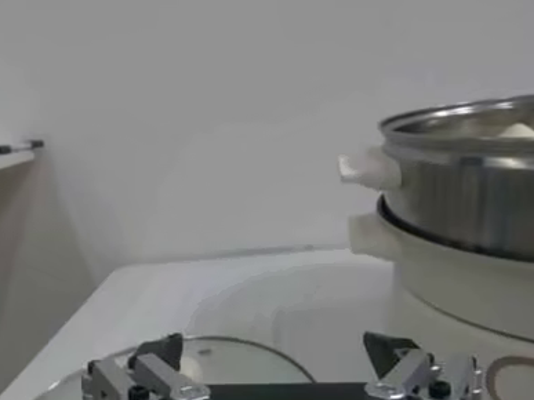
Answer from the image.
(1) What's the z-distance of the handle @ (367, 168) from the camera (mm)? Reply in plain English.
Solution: The camera depth at the handle @ (367, 168) is 351 mm.
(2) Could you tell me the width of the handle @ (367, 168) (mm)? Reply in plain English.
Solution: In reality, the handle @ (367, 168) is 49 mm wide.
